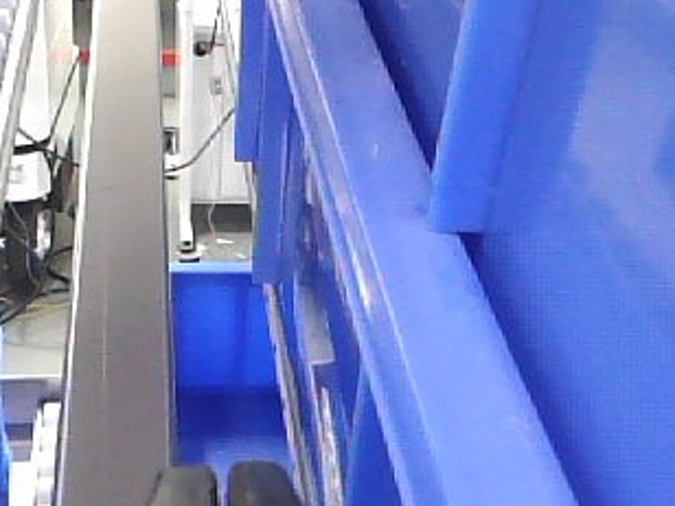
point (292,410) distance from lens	43 centimetres
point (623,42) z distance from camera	14 centimetres
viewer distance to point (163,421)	36 centimetres
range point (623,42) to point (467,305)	5 centimetres
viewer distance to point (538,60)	17 centimetres
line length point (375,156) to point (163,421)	17 centimetres
